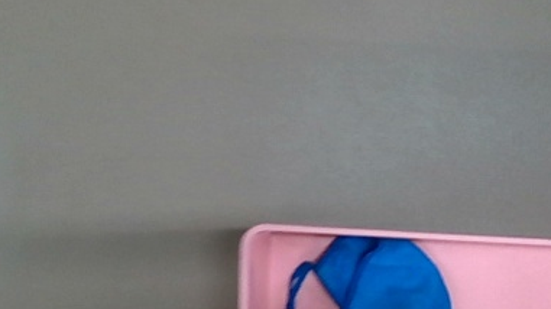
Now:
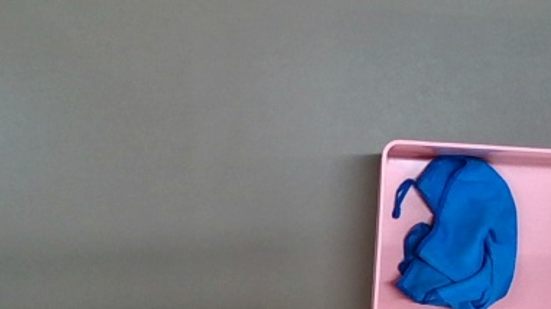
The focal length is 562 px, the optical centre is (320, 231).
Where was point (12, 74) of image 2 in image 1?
out of view
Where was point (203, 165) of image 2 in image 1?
[29, 242]
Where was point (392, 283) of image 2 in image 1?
out of view
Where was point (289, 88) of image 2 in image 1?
[143, 140]
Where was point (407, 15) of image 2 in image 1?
[300, 42]
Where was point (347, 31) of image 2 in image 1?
[220, 63]
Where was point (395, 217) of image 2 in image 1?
out of view
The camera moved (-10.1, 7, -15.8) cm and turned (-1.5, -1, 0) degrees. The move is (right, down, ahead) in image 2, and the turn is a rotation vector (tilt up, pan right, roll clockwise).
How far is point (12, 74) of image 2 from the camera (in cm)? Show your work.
In image 1: out of view, so can't triangulate
Depth ≈ 60.5 cm
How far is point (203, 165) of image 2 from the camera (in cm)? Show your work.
In image 1: (29, 242)
Lens distortion: small
Without the rotation = (29, 242) rotated by (1.5, 1, 0) degrees = (41, 227)
Shift in x = 41 - 203 = -162 px
Pixels from centre = 41 - 320 = -279 px
Depth = (focal length × move right - pixels from centre × move ahead) / shift = (562 × (-10.1) - (-279) × (-15.8)) / (-162) = (-5676.2 - 4408.2) / (-162) = -10084.4 / (-162) = 62.2 cm
